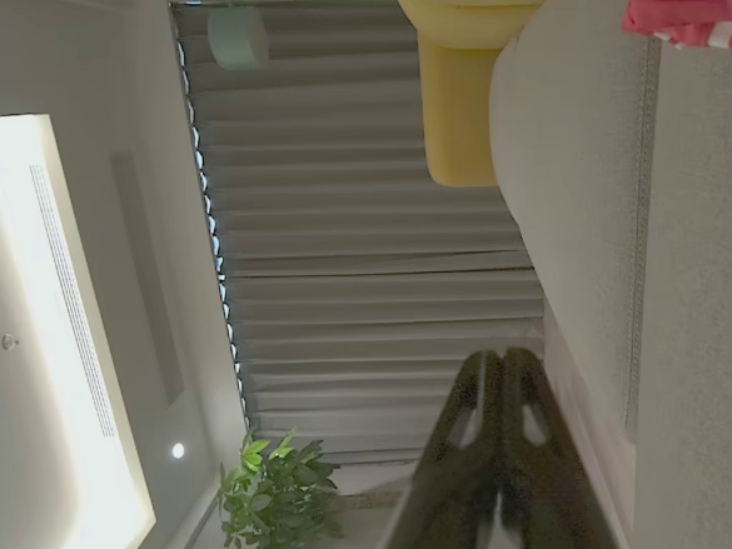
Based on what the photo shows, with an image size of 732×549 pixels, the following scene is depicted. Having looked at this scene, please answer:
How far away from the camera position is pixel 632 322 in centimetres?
56.5

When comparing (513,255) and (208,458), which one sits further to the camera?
(208,458)

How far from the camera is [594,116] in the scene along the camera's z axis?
0.608 metres

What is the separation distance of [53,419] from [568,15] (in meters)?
2.920

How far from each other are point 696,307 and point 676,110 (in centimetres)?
11.5

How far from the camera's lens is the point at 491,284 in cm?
376.5

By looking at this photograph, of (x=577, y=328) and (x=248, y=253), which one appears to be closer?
(x=577, y=328)

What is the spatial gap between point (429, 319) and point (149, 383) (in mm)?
1637

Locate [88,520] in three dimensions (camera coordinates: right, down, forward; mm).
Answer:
(-1282, 1161, 3105)

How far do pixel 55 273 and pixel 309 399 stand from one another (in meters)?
1.711

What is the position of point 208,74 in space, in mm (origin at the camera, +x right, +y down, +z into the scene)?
(-829, -1082, 3675)

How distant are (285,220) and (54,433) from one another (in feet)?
5.297

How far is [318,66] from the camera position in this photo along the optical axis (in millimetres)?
3561

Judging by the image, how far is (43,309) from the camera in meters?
2.997

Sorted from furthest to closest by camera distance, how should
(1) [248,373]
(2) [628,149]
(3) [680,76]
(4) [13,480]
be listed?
1. (1) [248,373]
2. (4) [13,480]
3. (2) [628,149]
4. (3) [680,76]

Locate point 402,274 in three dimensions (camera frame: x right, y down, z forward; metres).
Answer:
(0.227, 0.000, 3.834)

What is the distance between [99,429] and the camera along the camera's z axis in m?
3.229

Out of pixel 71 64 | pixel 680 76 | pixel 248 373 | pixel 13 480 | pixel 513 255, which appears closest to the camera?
pixel 680 76

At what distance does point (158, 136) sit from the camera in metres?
3.757

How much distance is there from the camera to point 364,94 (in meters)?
3.557

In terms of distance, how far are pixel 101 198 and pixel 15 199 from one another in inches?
22.25

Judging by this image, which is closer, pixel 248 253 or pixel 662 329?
pixel 662 329

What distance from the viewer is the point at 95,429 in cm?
322.3
